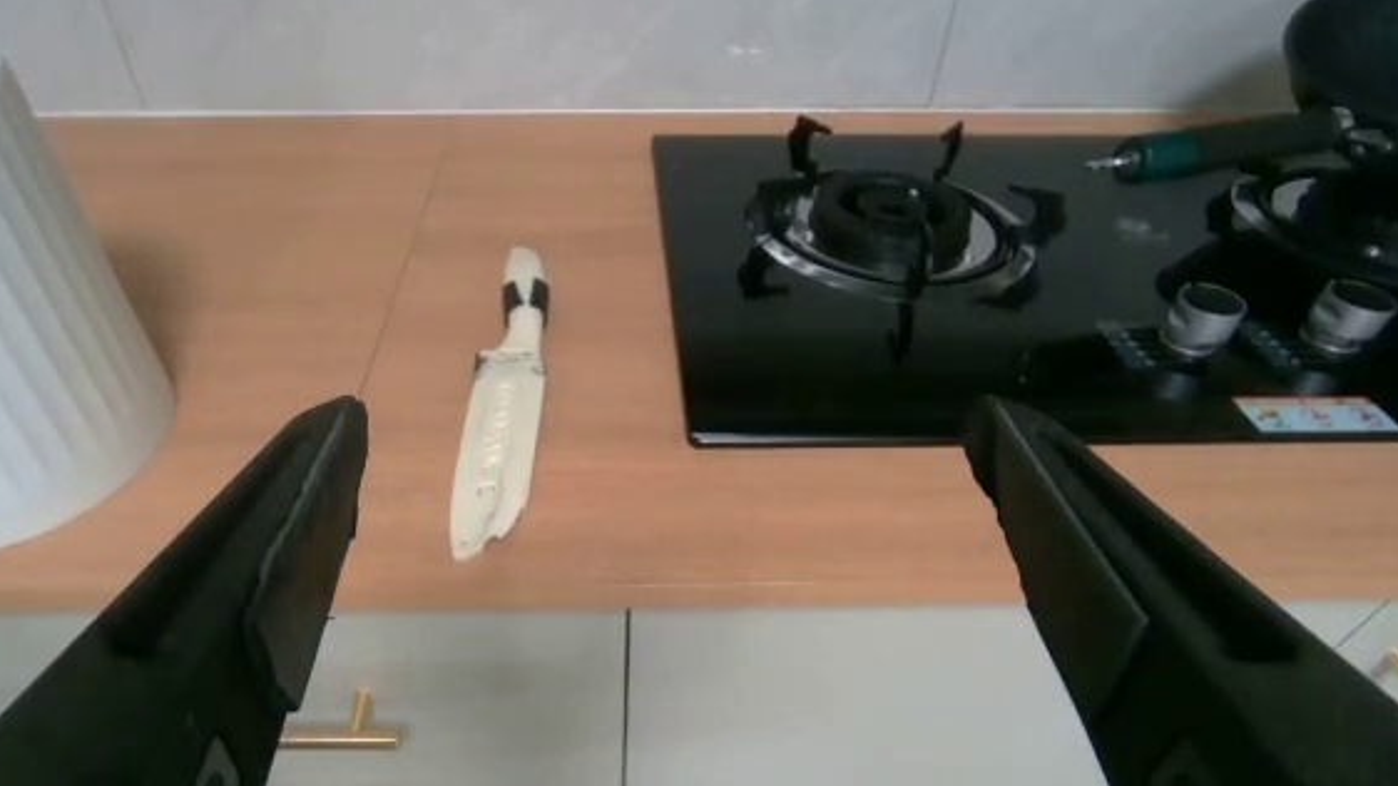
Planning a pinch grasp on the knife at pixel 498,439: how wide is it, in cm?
3.7 cm
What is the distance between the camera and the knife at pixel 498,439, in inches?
16.4 in
